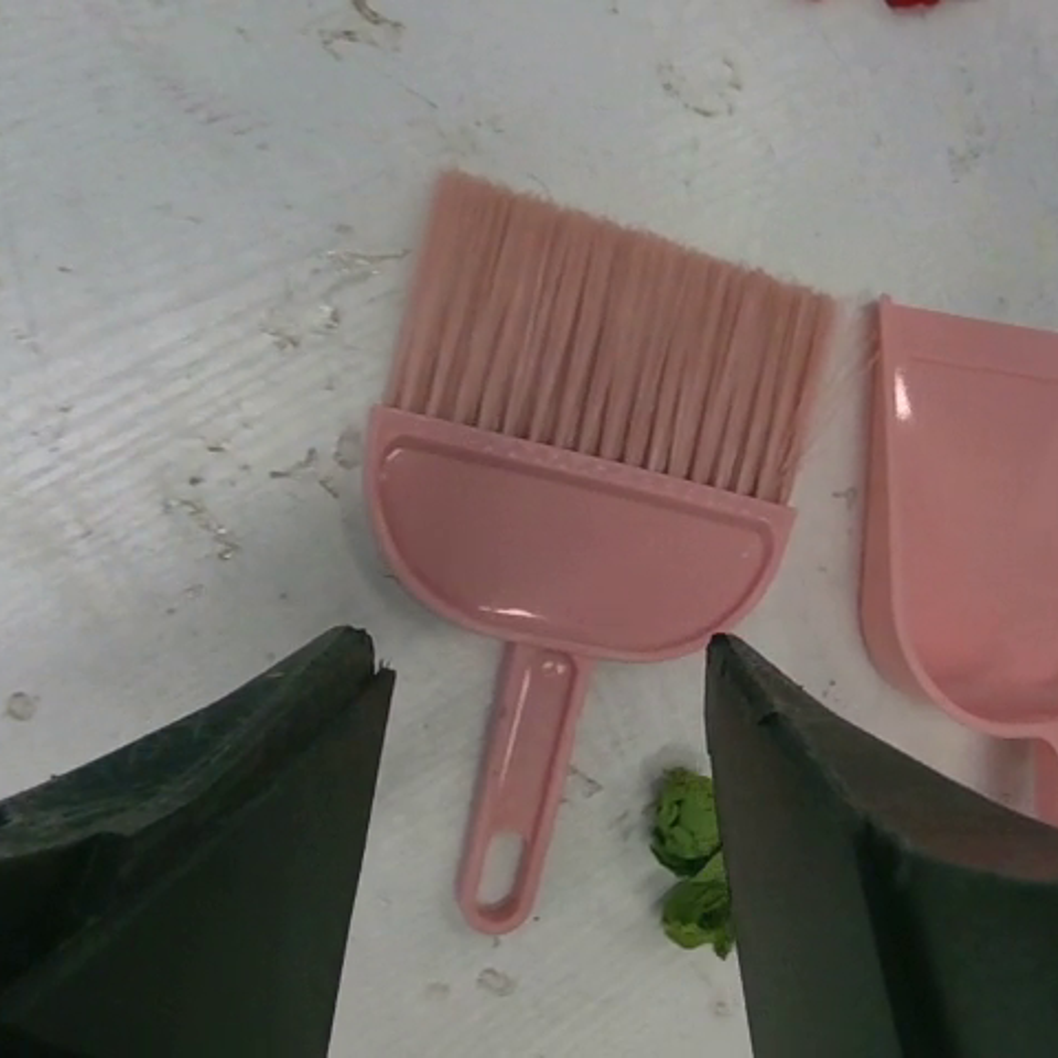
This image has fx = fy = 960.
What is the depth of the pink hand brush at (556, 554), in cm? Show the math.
True size: about 18.6 cm
Opposite edges: (458, 889), (650, 235)
Apparent size = sqrt((650 - 458)^2 + (889 - 235)^2) = 682 px
Depth = focal length * true size / apparent size = 960 * 18.6 / 682 = 26.2 cm
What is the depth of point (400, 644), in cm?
25.3
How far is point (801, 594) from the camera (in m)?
0.286
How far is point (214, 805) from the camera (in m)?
0.082
